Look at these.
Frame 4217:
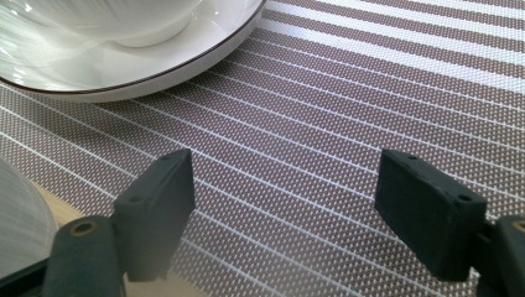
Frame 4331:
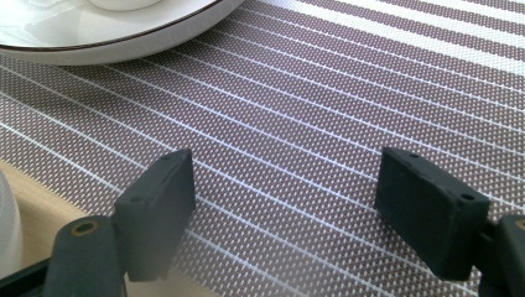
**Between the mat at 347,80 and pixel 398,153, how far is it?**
63 mm

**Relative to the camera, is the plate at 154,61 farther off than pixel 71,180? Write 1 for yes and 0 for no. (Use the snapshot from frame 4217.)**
1

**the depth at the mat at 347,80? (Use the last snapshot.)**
136 mm

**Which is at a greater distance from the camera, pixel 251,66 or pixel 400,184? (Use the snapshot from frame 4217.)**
pixel 251,66

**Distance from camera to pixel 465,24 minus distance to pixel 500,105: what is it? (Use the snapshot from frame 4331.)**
30 mm

